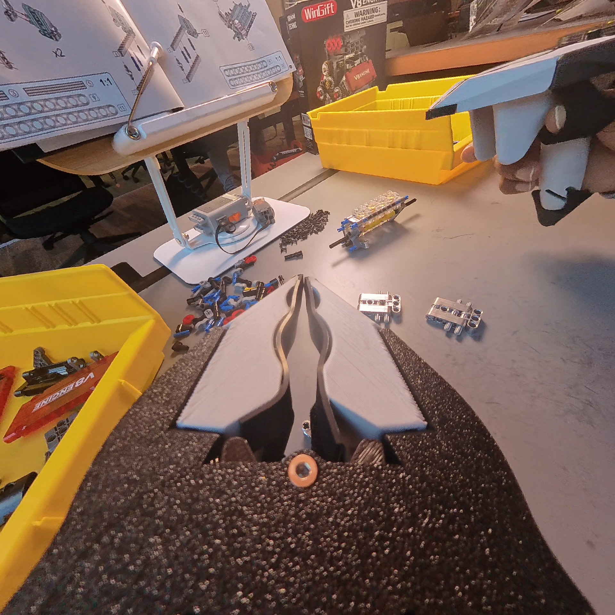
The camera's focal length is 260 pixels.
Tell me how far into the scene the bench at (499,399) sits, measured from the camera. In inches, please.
6.9 inches
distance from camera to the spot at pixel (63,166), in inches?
8.5 inches
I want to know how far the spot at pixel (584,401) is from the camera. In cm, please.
16.5 centimetres
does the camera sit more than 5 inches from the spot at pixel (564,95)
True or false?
True
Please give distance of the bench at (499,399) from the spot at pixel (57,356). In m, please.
0.389 metres
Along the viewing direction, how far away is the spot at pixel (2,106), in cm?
16.9 centimetres
